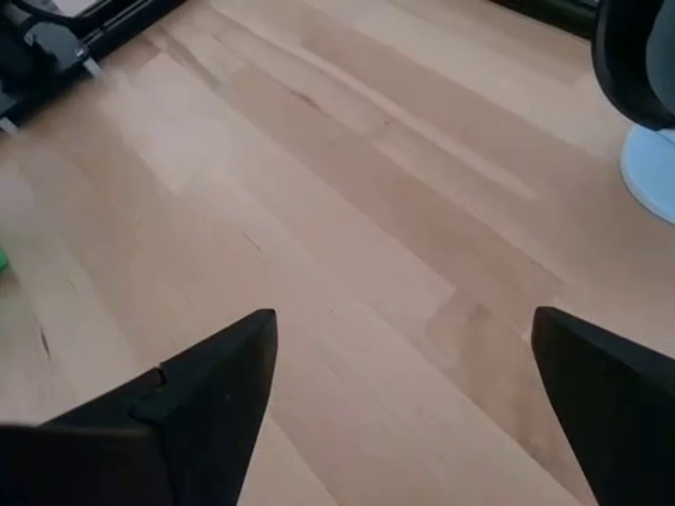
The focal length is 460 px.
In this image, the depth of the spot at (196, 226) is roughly 37.5 centimetres.
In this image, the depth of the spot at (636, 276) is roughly 26.5 centimetres.
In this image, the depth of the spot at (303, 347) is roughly 30.1 centimetres.
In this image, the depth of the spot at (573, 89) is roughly 34.4 centimetres.
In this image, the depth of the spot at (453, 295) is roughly 29.0 centimetres.
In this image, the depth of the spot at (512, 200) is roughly 31.2 centimetres.
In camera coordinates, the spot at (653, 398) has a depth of 6.5 centimetres.
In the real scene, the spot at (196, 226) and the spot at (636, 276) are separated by 31.7 centimetres, point to point.
